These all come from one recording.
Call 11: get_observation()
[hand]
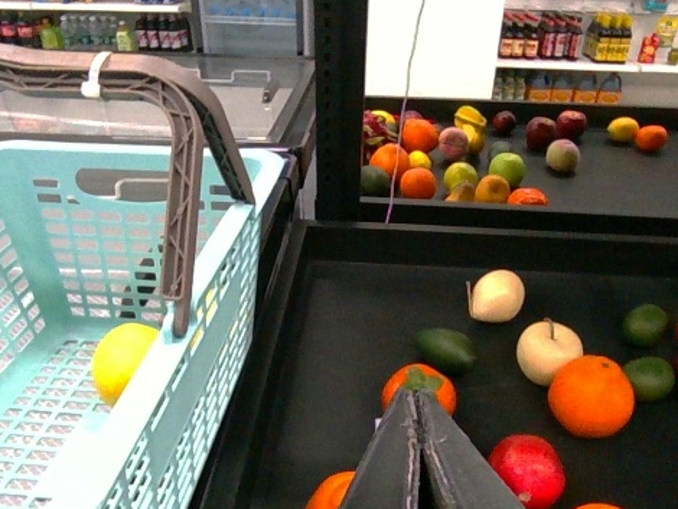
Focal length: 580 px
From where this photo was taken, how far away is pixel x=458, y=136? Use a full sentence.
By my estimate, pixel x=458, y=136 is 57.1 in from the camera.
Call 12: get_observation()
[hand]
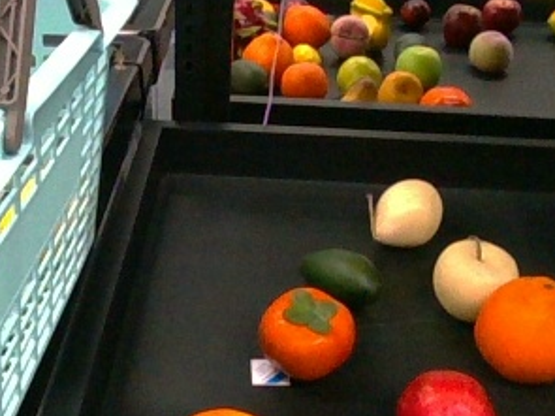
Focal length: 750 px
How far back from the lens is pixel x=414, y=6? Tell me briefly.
Pixel x=414, y=6 is at a depth of 67.4 in.
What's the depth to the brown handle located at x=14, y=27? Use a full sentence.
The depth at the brown handle located at x=14, y=27 is 11.5 in.
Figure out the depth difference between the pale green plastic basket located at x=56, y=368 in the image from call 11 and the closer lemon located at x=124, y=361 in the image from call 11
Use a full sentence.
Along the optical axis, the pale green plastic basket located at x=56, y=368 in the image from call 11 lies beyond the lemon located at x=124, y=361 in the image from call 11 by 3.3 in.
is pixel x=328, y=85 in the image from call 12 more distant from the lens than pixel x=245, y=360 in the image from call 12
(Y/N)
Y
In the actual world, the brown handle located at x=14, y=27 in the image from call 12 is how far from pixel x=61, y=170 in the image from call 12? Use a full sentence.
Taking depth into account, the brown handle located at x=14, y=27 in the image from call 12 and pixel x=61, y=170 in the image from call 12 are 5.3 in apart.
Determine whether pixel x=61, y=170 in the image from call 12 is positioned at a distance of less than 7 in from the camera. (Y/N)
N
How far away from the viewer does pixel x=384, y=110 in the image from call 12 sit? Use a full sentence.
Pixel x=384, y=110 in the image from call 12 has a depth from the camera of 43.9 in.
